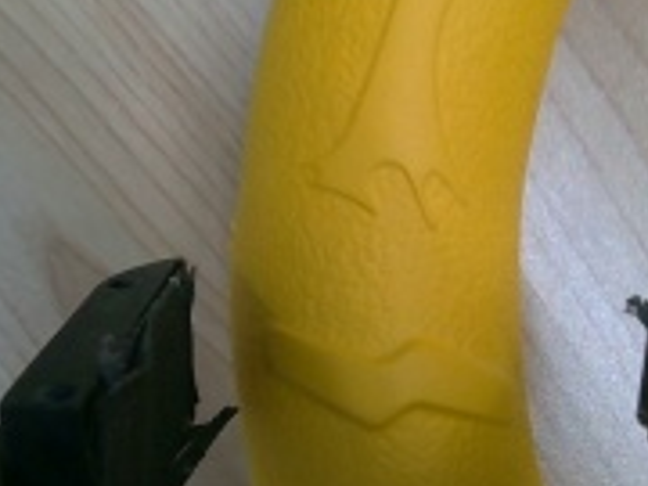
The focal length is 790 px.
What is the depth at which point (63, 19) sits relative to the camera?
0.453 ft

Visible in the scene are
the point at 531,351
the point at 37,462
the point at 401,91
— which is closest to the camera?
the point at 37,462

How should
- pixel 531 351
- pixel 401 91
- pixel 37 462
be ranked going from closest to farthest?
pixel 37 462, pixel 401 91, pixel 531 351

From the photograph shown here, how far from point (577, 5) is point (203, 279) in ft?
0.266

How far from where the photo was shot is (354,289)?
94 millimetres

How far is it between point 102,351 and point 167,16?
0.264 feet

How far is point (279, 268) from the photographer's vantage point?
0.098m

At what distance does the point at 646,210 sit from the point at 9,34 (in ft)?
0.377

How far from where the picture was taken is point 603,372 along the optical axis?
13.5cm

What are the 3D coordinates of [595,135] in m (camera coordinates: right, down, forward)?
(0.048, -0.019, 0.136)

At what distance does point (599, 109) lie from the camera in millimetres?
136

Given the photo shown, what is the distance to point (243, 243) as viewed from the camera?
104 millimetres

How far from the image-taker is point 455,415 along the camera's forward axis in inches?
3.71

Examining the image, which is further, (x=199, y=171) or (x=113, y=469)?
(x=199, y=171)

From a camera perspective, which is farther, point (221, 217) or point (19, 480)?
point (221, 217)

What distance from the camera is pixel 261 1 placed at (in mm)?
138

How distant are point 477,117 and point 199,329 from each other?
0.065 metres

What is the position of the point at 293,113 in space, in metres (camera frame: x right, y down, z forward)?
(-0.004, -0.016, 0.098)

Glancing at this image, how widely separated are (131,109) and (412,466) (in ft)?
0.261

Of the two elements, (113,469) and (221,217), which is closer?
(113,469)

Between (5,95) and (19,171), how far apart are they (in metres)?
0.013

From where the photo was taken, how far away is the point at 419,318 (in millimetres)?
94

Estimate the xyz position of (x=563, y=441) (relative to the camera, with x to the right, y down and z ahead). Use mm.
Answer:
(42, 35, 134)
